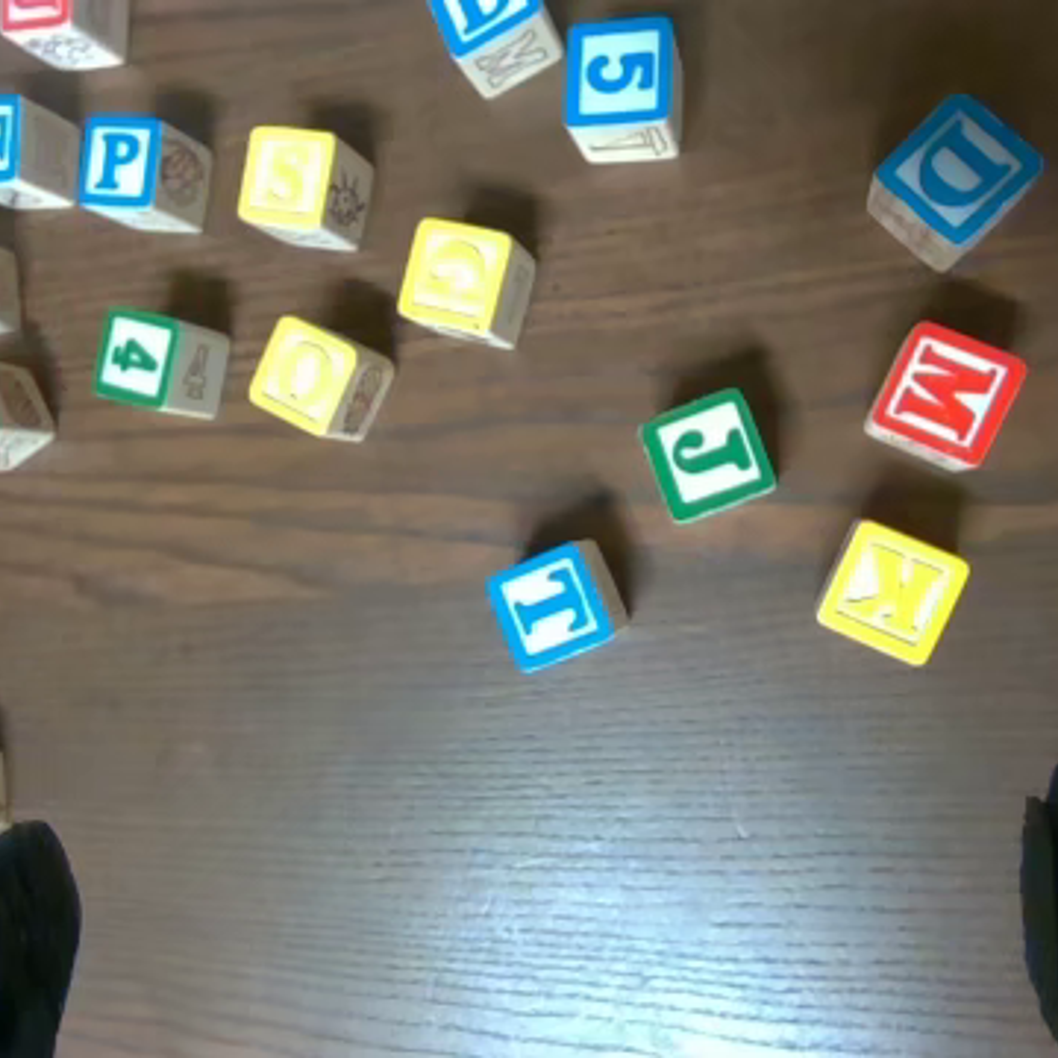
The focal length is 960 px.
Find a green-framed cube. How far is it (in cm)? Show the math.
Position in the image: (703, 451)
Opposite edges: (656, 478), (759, 436)
Size in pixels = √((759 - 656)² + (478 - 436)²) = 111 px
Real size ≈ 3.0 cm
Depth = focal length × real size / size in pixels = 960 × 3.0 / 111 = 25.9 cm
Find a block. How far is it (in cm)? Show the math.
Position in the image: (959, 174)
Opposite edges: (909, 141), (995, 222)
Size in pixels = √((995 - 909)² + (222 - 141)²) = 118 px
Real size ≈ 3.1 cm
Depth = focal length × real size / size in pixels = 960 × 3.1 / 118 = 25.2 cm
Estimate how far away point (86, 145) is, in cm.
31.8
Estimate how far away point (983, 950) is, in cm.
27.3
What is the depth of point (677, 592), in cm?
29.6
